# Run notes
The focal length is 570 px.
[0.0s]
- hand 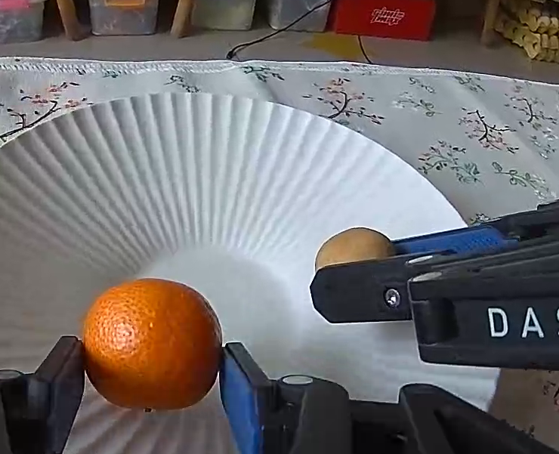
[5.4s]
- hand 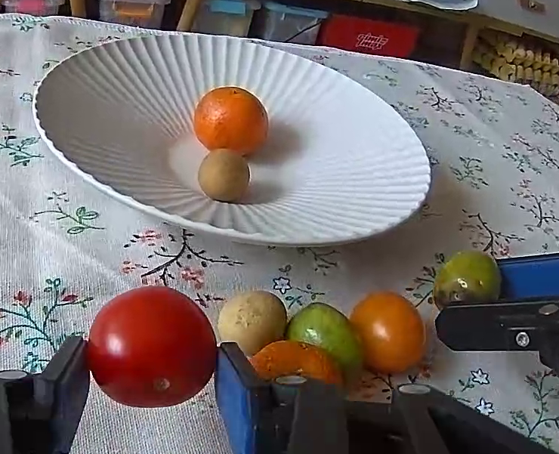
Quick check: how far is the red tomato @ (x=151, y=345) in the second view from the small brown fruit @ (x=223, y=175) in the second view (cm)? 14.6
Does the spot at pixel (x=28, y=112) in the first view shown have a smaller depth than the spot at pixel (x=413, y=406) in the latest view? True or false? false
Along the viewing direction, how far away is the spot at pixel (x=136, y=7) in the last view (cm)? 118.5
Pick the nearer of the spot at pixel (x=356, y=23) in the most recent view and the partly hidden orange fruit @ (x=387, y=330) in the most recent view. partly hidden orange fruit @ (x=387, y=330) in the most recent view
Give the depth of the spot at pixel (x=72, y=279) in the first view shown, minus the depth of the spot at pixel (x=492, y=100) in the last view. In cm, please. -36.0
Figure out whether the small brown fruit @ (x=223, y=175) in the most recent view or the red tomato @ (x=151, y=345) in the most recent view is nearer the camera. red tomato
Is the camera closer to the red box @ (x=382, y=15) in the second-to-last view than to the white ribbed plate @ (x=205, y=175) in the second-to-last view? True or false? false
